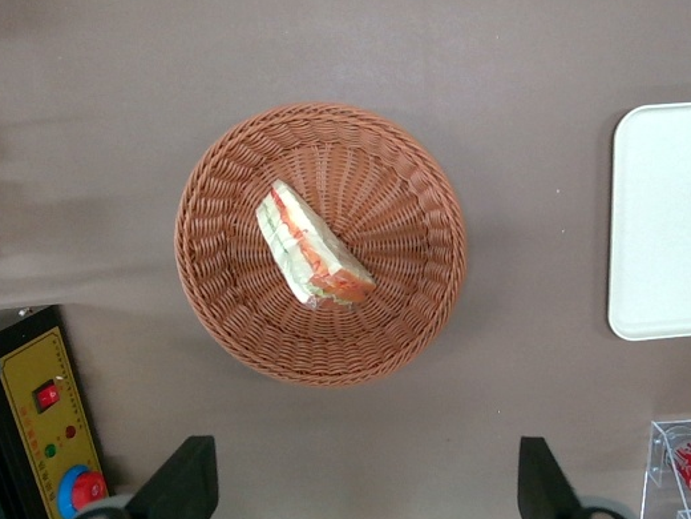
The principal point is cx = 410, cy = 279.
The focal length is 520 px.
How is the sandwich positioned relative to the gripper's fingertips? Answer with x, y, z in centimetres, where the camera axes are x right, y up, z backward. Answer: [-7.7, 8.1, -30.4]
